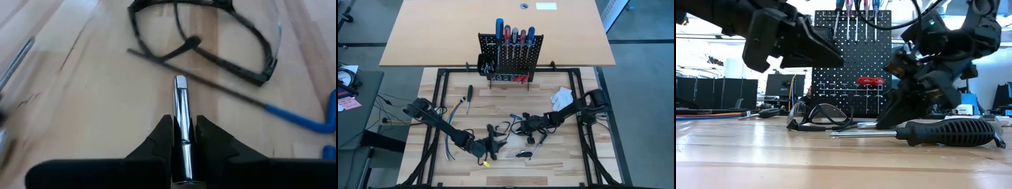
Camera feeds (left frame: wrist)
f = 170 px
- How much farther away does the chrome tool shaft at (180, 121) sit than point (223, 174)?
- 3.0 cm
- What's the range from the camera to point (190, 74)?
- 11.9 cm
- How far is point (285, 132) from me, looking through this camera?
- 9.6 cm
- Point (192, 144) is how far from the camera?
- 8.7 cm
